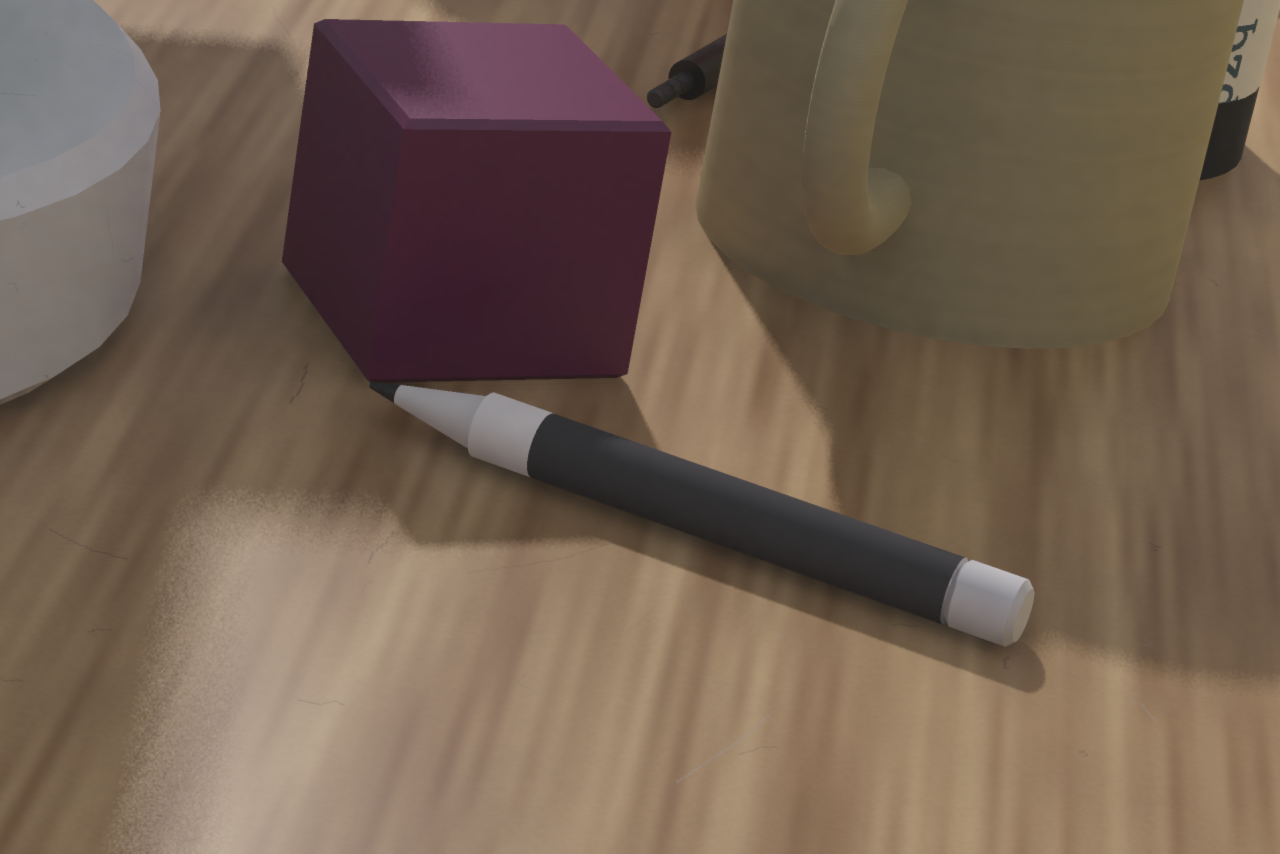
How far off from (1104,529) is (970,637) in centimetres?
4.6

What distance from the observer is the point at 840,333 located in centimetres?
57.2

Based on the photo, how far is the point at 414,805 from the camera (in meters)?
0.42

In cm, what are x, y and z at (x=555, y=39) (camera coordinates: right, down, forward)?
(-1.3, -5.8, 55.0)

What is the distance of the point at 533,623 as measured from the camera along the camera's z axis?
0.47 metres

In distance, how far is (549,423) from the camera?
0.50 m

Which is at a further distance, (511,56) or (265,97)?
(265,97)

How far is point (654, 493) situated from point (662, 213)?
4.66 inches

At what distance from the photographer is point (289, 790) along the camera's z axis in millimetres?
423

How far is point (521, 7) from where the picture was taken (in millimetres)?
689

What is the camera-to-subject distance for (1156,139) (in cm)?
57.3

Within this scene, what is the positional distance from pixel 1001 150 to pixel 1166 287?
0.05 metres

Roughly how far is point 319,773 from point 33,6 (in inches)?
6.44

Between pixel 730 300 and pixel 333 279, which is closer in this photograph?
pixel 333 279

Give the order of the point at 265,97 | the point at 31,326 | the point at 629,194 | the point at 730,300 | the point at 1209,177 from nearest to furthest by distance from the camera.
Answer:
1. the point at 31,326
2. the point at 629,194
3. the point at 730,300
4. the point at 265,97
5. the point at 1209,177

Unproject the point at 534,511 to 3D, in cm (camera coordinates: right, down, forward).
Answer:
(-1.4, 1.2, 49.8)

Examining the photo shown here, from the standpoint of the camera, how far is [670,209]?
23.93 inches
